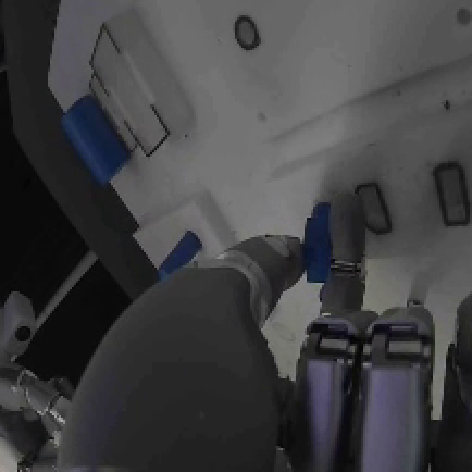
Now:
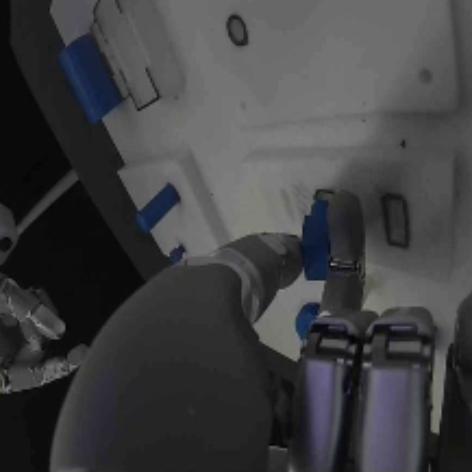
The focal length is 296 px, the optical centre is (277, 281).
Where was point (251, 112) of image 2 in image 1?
[271, 120]
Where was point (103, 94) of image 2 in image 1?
[109, 152]
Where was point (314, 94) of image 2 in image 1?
[341, 76]
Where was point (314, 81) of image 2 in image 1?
[339, 61]
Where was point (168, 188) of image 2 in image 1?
[187, 236]
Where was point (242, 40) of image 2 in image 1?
[253, 42]
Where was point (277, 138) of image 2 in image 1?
[303, 145]
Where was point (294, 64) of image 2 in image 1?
[314, 48]
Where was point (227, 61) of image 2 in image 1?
[238, 72]
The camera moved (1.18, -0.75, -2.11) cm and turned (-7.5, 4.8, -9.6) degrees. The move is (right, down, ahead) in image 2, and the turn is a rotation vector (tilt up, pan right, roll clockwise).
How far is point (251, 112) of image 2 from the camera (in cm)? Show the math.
Match in image 1: (271, 120)
Lens distortion: too large to triangulate
Estimated depth ≈ 14.3 cm
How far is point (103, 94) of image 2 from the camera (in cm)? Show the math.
Match in image 1: (109, 152)
Lens distortion: too large to triangulate
Estimated depth ≈ 20.9 cm
